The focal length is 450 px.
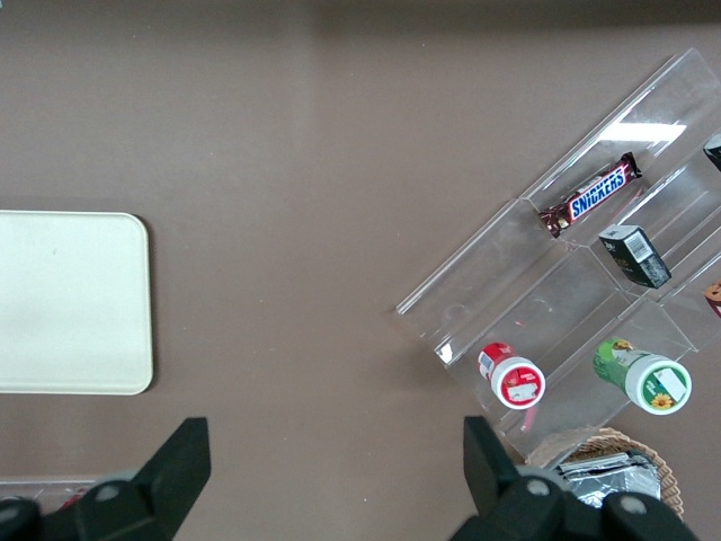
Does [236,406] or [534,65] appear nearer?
[534,65]

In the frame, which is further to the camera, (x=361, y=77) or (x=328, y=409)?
(x=328, y=409)

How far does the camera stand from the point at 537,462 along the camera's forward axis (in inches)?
23.23

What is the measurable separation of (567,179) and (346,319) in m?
0.35

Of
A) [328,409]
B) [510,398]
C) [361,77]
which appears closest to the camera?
[510,398]

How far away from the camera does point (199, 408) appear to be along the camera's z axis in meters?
0.65

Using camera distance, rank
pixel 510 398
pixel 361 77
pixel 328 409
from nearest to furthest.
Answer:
pixel 510 398
pixel 361 77
pixel 328 409

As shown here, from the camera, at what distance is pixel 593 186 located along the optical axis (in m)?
0.55

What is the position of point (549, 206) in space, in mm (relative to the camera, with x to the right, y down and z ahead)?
(239, -80, 590)

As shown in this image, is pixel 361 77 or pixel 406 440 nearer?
pixel 361 77

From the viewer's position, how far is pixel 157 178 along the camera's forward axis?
0.60 m

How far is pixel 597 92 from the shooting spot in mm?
586

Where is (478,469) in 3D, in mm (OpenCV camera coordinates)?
(30, 55, 123)

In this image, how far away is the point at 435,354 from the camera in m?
0.62

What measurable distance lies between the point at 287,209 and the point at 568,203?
0.36 metres

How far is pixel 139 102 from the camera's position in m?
0.59

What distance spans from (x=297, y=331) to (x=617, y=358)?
1.273ft

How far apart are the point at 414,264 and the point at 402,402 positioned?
197 mm

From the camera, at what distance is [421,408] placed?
0.63 m

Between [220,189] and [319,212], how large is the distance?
0.14 m

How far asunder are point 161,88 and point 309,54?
0.20 metres

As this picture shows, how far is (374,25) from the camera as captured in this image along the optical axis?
574 mm

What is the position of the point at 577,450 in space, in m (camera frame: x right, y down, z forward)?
(0.266, 0.232, 0.570)
